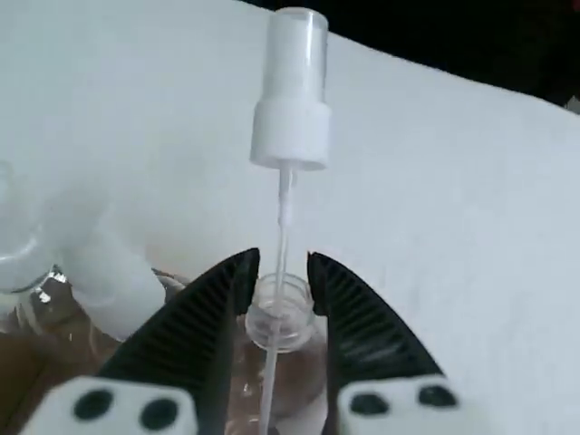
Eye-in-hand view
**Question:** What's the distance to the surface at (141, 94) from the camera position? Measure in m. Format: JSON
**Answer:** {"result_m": 0.360}

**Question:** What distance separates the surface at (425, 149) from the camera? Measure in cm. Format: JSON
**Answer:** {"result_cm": 34.7}

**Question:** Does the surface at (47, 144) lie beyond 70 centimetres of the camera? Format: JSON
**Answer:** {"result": false}

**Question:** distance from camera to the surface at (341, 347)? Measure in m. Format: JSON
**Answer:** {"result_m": 0.094}

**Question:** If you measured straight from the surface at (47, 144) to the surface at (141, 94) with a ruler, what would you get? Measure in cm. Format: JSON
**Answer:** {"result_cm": 8.7}

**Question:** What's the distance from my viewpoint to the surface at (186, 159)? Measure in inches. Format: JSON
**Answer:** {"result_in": 12.8}

